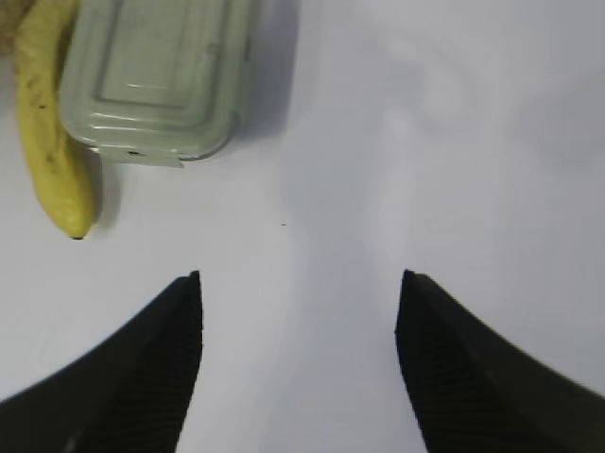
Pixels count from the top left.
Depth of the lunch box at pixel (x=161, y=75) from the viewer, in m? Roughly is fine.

0.27 m

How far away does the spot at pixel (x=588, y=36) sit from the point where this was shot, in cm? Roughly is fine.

36 cm

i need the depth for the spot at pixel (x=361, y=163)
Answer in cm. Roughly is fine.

33 cm

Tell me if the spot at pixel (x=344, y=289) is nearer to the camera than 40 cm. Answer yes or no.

yes

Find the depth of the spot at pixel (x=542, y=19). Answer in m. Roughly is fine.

0.36 m

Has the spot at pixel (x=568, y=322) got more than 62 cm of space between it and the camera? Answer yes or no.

no

